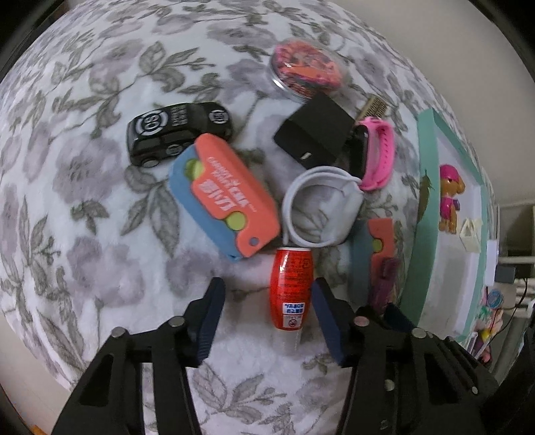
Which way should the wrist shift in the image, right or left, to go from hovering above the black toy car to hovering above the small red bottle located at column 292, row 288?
right
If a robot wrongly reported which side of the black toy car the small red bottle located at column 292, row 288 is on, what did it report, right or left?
left
